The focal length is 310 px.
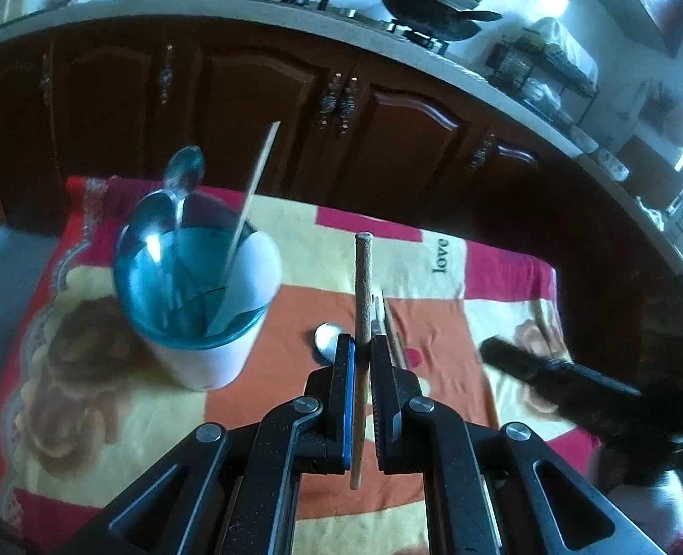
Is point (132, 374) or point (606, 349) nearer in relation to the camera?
point (132, 374)

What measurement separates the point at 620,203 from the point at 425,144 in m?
0.608

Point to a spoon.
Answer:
[327, 340]

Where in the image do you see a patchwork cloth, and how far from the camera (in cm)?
(110, 421), 20.2 cm

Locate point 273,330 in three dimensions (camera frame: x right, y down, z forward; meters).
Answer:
(-0.074, 0.057, 0.332)

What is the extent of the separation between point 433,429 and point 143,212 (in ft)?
0.718

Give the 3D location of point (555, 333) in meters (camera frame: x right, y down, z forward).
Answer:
(0.397, 0.107, 0.479)

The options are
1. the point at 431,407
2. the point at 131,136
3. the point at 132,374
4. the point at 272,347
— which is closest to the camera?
the point at 431,407

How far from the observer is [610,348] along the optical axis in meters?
0.619

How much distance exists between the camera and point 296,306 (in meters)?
0.360

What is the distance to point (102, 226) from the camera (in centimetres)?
32.1

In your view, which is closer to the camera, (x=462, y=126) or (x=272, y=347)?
(x=272, y=347)

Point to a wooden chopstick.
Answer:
(363, 289)

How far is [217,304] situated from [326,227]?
0.209m

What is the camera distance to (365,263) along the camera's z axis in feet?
0.374

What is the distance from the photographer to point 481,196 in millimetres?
883

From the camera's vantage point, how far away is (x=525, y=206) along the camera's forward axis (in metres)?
0.926

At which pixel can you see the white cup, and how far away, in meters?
[212, 340], 0.182 meters

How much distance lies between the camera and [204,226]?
240 mm

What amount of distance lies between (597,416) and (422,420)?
93 mm

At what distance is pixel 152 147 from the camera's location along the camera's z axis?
0.647 meters
